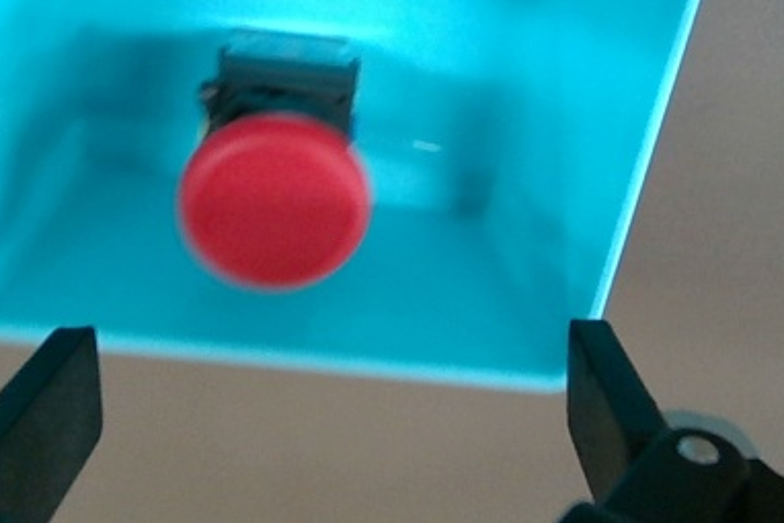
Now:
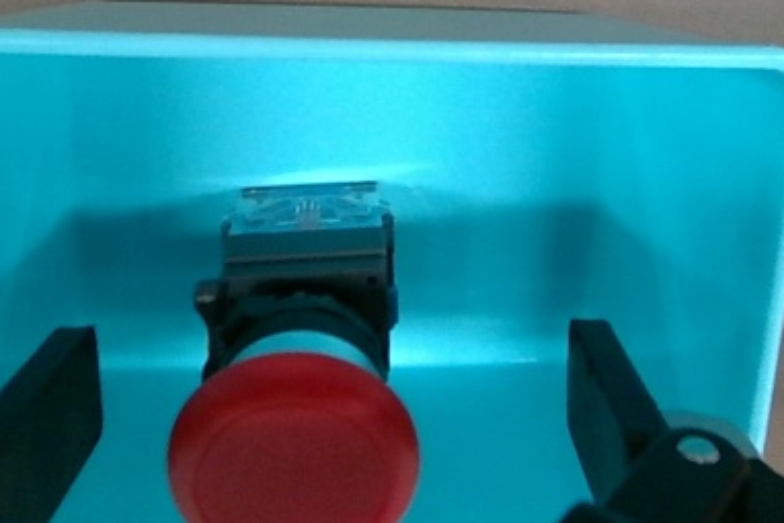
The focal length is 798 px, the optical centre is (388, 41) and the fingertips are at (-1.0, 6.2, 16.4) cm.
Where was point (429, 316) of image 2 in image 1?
[377, 159]
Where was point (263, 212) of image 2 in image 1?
[254, 44]
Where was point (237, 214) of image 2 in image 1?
[232, 43]
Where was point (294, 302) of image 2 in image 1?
[280, 101]
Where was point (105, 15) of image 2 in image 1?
out of view
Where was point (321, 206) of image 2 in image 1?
[301, 47]
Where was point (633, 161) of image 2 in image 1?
[553, 47]
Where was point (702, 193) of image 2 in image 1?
[603, 67]
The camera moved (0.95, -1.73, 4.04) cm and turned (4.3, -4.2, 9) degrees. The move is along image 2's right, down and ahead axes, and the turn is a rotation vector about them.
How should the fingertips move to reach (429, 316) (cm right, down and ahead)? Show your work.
Match in image 1: (377, 159)
Lens distortion: small
Without the rotation = (377, 159) rotated by (-4.3, 4.2, -9) degrees = (459, 217)
Parallax in y = 217 − 316 = -99 px
Pixels from centre = 217 − 41 = 176 px
Depth = (focal length × move down − pixels from centre × move ahead) / parallax = (798 × (-1.73) − 176 × 4.04) / (-99) = (-1380.54 − 711.04) / (-99) = -2091.58 / (-99) = 21.1 cm
Right of the camera = (x − centre x) × depth / focal length = (429 − 388) × 21.1 / 798 = 1.1 cm
Down from the camera = (y − centre y) × depth / focal length = (316 − 41) × 21.1 / 798 = 7.3 cm
From the fingertips = (right, down, depth) − fingertips = (1.1, 7.3, 21.1) − (-1.0, 6.2, 16.4) = (2.1, 1.1, 4.7) cm
Between the fingers? no
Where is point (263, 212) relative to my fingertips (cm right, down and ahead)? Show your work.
Match in image 1: (254, 44)
Lens distortion: small
Without the rotation = (254, 44) rotated by (-4.3, 4.2, -9) degrees = (320, 120)
Parallax in y = 120 − 212 = -92 px
Pixels from centre = 120 − 41 = 79 px
Depth = (focal length × move down − pixels from centre × move ahead) / parallax = (798 × (-1.73) − 79 × 4.04) / (-92) = (-1380.54 − 319.16) / (-92) = -1699.7 / (-92) = 18.5 cm
Right of the camera = (x − centre x) × depth / focal length = (263 − 388) × 18.5 / 798 = -2.9 cm
Down from the camera = (y − centre y) × depth / focal length = (212 − 41) × 18.5 / 798 = 4.0 cm
From the fingertips = (right, down, depth) − fingertips = (-2.9, 4.0, 18.5) − (-1.0, 6.2, 16.4) = (-1.9, -2.2, 2.1) cm
Between the fingers? no
